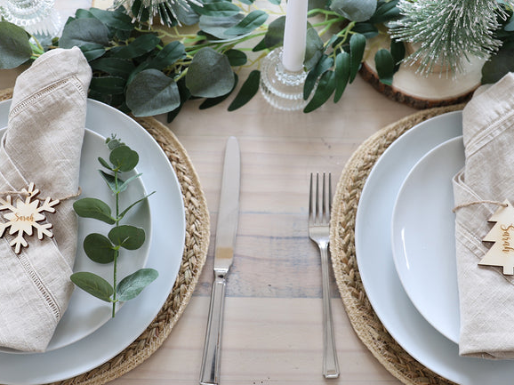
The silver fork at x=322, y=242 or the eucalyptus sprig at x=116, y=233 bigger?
The silver fork

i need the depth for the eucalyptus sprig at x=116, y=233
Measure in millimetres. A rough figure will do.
Roughly 526 millimetres

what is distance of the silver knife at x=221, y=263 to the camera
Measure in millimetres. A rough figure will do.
Roughly 586 millimetres

